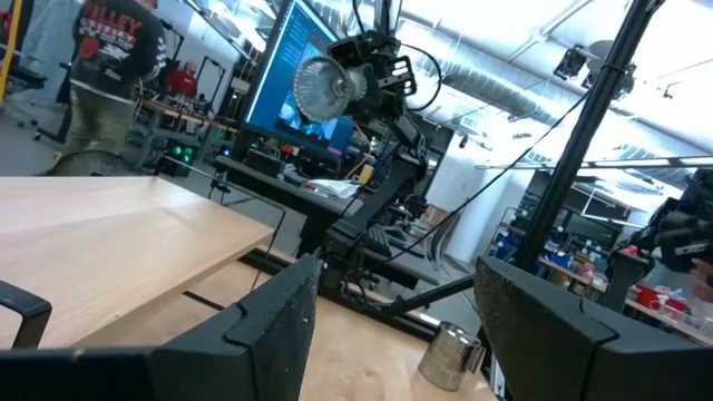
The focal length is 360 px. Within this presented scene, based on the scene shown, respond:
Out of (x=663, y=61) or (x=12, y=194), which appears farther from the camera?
(x=663, y=61)

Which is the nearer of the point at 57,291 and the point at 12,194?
the point at 57,291

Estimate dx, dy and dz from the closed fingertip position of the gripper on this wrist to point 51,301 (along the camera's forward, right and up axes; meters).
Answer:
(0.076, -0.170, -0.031)

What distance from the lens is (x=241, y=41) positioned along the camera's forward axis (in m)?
4.688

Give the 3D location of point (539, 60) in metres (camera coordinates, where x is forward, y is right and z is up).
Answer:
(3.995, 2.012, 1.603)

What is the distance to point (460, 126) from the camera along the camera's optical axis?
196.16 inches

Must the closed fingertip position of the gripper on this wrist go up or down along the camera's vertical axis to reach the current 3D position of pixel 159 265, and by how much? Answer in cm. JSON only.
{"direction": "down", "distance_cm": 2.8}

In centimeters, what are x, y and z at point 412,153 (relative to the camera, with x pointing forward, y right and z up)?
(85.6, 12.6, 12.1)

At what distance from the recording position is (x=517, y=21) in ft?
11.723

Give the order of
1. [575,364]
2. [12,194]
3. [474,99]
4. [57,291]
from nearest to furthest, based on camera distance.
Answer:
[575,364], [57,291], [12,194], [474,99]

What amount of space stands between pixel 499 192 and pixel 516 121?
38.63 inches

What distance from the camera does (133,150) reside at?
11.472 ft

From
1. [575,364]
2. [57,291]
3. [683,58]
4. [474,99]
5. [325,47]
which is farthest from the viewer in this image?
[474,99]

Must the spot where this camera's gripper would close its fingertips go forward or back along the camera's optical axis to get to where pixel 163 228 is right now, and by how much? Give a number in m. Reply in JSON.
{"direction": "forward", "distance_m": 0.234}

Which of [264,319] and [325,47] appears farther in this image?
[325,47]

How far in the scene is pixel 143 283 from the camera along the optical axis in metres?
0.240

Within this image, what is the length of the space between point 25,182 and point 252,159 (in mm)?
837

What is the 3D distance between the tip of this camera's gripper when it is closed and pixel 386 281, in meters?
0.979

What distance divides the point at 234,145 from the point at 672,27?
362.5 cm

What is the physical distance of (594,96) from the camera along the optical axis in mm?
722

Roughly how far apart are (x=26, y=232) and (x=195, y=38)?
5.021 m

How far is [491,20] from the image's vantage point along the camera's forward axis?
3720 mm

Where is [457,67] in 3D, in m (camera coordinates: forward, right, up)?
(4.371, 1.189, 1.665)

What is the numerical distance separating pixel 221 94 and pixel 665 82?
4.842m

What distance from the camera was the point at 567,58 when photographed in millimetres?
3434

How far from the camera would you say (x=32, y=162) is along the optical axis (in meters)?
2.735

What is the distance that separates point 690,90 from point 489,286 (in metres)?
4.543
